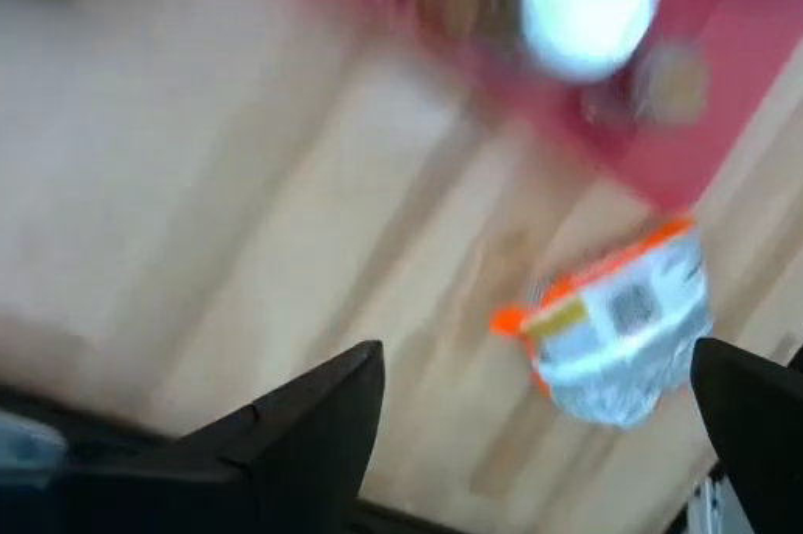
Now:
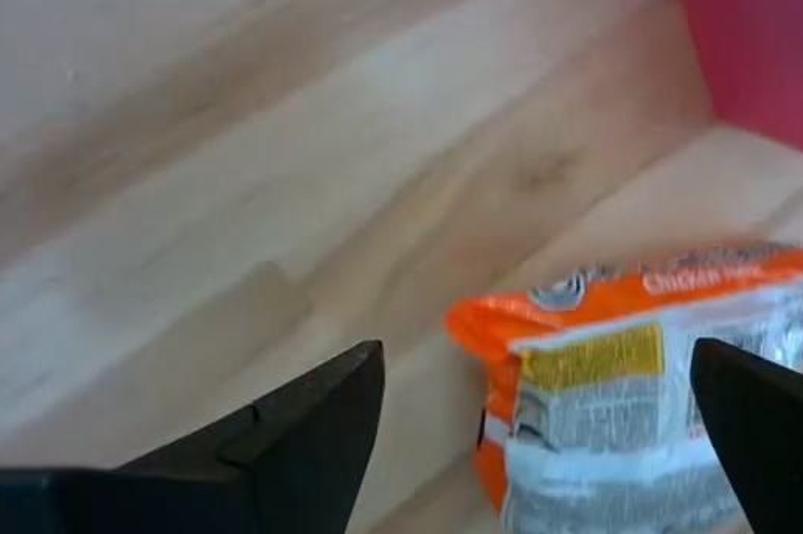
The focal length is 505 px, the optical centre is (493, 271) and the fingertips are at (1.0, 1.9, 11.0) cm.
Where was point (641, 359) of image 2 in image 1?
[581, 313]
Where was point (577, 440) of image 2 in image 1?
[563, 357]
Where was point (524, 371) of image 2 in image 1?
[531, 335]
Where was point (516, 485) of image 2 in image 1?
[550, 385]
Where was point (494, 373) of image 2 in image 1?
[525, 341]
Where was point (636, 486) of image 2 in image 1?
[606, 371]
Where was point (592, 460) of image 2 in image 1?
[575, 363]
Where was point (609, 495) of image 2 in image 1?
[590, 377]
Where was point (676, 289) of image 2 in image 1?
[591, 274]
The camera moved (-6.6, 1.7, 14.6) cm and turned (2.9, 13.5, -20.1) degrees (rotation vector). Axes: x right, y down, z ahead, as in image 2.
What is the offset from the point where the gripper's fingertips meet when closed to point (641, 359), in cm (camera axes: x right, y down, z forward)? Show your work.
Match in image 1: (581, 313)
Lens distortion: small
Without the rotation = (581, 313) rotated by (-2.9, -13.5, 20.1) degrees = (439, 345)
Disparity in x = 439 − 641 = -202 px
Pixels from centre = 439 − 493 = -54 px
Depth = (focal length × move right − pixels from centre × move ahead) / disparity = (505 × (-6.6) − (-54) × 14.6) / (-202) = (-3333 − (-788.4)) / (-202) = -2544.6 / (-202) = 12.6 cm
Right of the camera = (x − centre x) × depth / focal length = (641 − 493) × 12.6 / 505 = 3.7 cm
Down from the camera = (y − centre y) × depth / focal length = (359 − 271) × 12.6 / 505 = 2.2 cm
Offset = (right, down, depth) − fingertips = (3.7, 2.2, 12.6) − (1.0, 1.9, 11.0) = (2.7, 0.3, 1.6) cm
Would closing now pinch that exact spot? maybe
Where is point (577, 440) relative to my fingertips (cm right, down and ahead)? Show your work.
Match in image 1: (563, 357)
Lens distortion: small
Without the rotation = (563, 357) rotated by (-2.9, -13.5, 20.1) degrees = (407, 382)
Disparity in x = 407 − 577 = -170 px
Pixels from centre = 407 − 493 = -86 px
Depth = (focal length × move right − pixels from centre × move ahead) / disparity = (505 × (-6.6) − (-86) × 14.6) / (-170) = (-3333 − (-1255.6)) / (-170) = -2077.4 / (-170) = 12.2 cm
Right of the camera = (x − centre x) × depth / focal length = (577 − 493) × 12.2 / 505 = 2.0 cm
Down from the camera = (y − centre y) × depth / focal length = (440 − 271) × 12.2 / 505 = 4.1 cm
Offset = (right, down, depth) − fingertips = (2.0, 4.1, 12.2) − (1.0, 1.9, 11.0) = (1.0, 2.2, 1.2) cm
Would closing now pinch that exact spot? no
